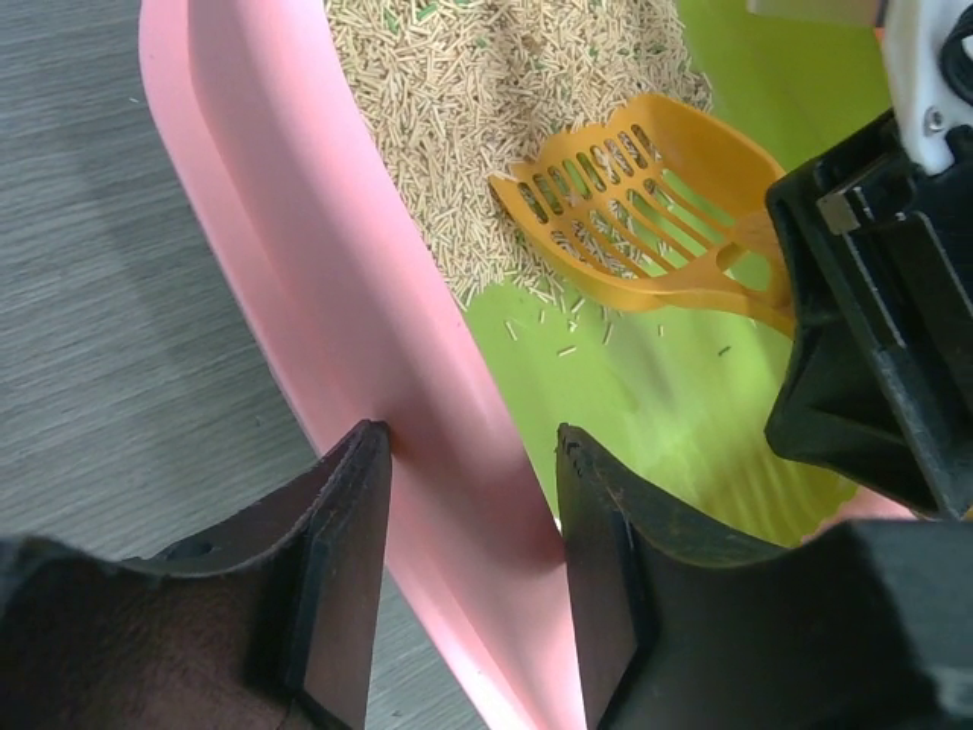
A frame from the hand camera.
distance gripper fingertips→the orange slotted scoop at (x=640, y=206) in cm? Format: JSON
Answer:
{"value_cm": 17.8}
